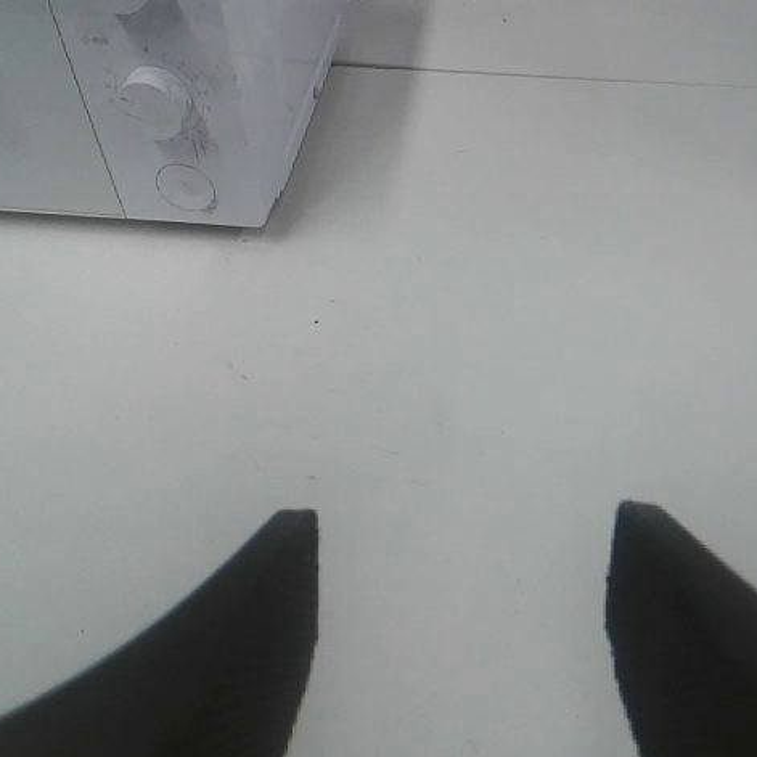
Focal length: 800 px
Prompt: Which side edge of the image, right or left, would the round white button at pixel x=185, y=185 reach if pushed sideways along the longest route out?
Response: right

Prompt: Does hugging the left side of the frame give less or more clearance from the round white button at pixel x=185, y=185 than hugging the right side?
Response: less

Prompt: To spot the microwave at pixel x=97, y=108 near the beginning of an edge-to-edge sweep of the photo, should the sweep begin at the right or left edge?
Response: left

